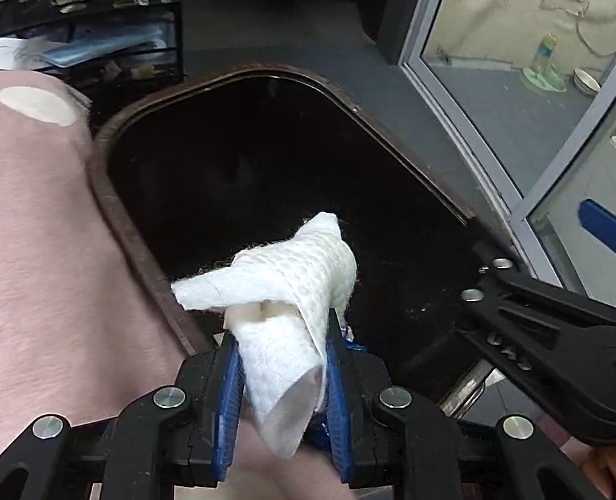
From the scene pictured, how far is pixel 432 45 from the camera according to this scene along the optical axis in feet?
4.62

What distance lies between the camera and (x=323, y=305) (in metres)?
0.12

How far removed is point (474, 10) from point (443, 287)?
4.910 feet

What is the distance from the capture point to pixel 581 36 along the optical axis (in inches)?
60.66

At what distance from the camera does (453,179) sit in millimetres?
1213

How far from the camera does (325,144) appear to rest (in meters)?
0.35

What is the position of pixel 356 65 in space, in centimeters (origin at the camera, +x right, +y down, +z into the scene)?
(20.4, -73.8, 150.9)

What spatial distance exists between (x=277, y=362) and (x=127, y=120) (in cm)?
23.9

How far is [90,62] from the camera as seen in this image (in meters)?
0.54

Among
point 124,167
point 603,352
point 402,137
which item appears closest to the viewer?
point 603,352

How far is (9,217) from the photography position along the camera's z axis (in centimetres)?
15.2

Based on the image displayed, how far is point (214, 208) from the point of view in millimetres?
400

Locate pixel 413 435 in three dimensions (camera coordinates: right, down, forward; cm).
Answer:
(2.0, 3.5, 6.9)

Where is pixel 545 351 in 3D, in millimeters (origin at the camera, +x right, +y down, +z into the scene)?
(78, 34, 113)

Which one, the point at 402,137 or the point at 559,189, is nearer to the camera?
the point at 559,189

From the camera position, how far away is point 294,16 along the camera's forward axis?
1.72 metres

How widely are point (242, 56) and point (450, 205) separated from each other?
143.1 centimetres

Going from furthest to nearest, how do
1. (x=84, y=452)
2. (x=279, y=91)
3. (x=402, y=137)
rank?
1. (x=402, y=137)
2. (x=279, y=91)
3. (x=84, y=452)

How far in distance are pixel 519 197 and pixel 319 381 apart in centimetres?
121.6

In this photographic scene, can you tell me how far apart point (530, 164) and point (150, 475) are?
4.907 ft

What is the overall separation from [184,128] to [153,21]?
0.48 metres

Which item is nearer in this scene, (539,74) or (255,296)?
(255,296)

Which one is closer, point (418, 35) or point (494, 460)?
point (494, 460)
